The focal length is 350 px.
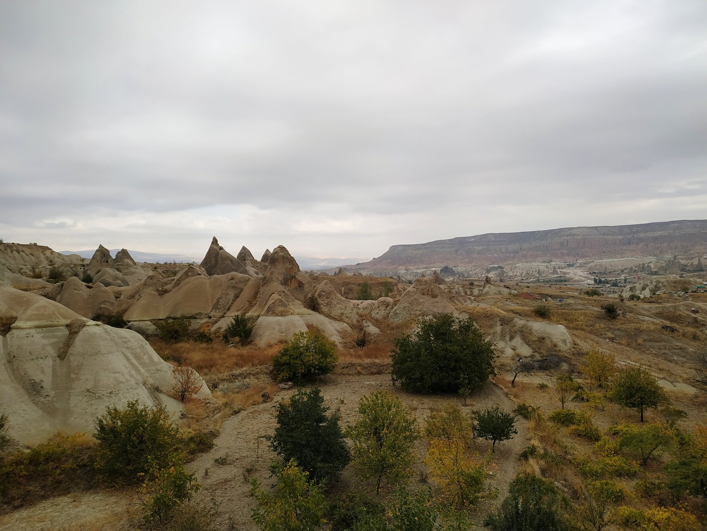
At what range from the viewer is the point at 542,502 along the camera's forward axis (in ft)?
28.9

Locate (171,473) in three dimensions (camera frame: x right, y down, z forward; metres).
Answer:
(-4.68, 5.34, 9.09)

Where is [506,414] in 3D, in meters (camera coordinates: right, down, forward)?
(6.12, 5.95, 14.16)

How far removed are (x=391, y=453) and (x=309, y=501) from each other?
3606 millimetres

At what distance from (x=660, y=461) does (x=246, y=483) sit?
15673 millimetres

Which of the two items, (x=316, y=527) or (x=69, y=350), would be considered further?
(x=69, y=350)

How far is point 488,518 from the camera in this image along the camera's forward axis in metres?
9.12

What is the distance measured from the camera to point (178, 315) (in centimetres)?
3522

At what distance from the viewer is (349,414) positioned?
17.8 metres

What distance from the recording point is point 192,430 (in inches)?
571

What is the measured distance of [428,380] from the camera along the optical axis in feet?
68.5

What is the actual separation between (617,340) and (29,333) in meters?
46.0

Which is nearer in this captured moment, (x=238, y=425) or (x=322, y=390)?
(x=238, y=425)

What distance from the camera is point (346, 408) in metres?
18.7

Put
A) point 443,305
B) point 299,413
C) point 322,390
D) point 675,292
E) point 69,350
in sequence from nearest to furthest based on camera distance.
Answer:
point 299,413
point 69,350
point 322,390
point 443,305
point 675,292

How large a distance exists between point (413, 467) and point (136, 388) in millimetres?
11325

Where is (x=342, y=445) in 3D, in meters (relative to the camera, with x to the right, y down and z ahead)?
(-0.36, 6.03, 11.89)

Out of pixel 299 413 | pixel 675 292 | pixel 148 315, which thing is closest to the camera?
pixel 299 413

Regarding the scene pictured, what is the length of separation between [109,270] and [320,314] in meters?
39.4

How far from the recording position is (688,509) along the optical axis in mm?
10211

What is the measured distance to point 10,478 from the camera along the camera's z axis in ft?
32.9

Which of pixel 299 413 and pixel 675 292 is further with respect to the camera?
pixel 675 292

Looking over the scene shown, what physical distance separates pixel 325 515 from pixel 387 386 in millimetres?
14205
